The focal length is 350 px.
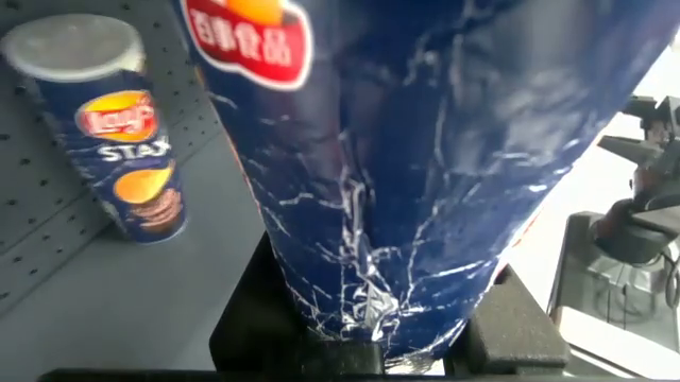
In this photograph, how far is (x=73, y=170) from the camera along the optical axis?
308mm

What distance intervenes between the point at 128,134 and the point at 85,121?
0.028 metres

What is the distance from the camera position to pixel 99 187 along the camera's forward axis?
11.60 inches

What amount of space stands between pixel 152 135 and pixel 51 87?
7.0 cm

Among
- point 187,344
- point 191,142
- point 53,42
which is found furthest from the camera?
point 191,142

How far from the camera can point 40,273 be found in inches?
12.43

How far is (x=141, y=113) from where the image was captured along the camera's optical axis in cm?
25.7

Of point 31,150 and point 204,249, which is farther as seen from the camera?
point 204,249

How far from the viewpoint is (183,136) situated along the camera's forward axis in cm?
43.3

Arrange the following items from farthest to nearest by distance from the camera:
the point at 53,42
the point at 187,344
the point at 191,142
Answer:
the point at 191,142
the point at 187,344
the point at 53,42

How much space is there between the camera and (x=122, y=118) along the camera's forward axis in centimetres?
25.0

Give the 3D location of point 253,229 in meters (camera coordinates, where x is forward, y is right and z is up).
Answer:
(0.399, -0.097, -0.041)

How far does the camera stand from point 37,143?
0.882ft

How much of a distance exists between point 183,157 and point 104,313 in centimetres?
20.1

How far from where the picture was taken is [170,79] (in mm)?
377

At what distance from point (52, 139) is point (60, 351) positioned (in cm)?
17.2

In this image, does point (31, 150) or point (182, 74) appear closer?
point (31, 150)

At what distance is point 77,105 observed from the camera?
9.01 inches

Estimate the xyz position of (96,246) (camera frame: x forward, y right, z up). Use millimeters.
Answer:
(352, -242, -54)

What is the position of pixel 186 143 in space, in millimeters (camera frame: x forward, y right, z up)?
(442, -191, 61)

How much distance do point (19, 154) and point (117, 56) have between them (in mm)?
115

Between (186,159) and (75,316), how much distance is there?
0.209 m

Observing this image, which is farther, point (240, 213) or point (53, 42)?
point (240, 213)
